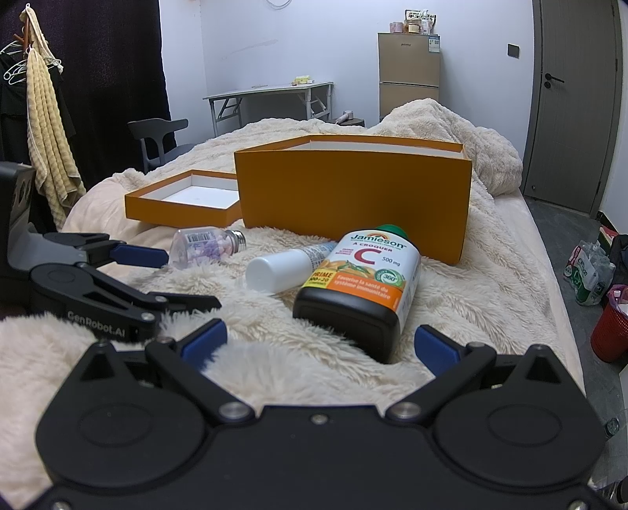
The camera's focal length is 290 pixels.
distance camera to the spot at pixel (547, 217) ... 161 centimetres
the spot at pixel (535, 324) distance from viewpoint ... 26 centimetres
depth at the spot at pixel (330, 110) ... 218 centimetres
